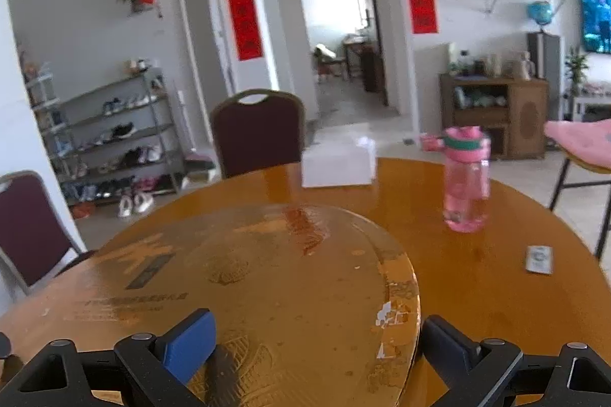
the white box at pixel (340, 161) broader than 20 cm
No.
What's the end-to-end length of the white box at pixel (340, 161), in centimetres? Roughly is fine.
I'd say 17 cm.
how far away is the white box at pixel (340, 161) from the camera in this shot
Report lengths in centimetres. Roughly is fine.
Depth: 83 cm.
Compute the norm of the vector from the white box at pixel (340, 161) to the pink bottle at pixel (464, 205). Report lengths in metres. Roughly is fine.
Straight line: 0.32 m.
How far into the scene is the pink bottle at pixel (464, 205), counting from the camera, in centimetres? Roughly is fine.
Its depth is about 61 cm.
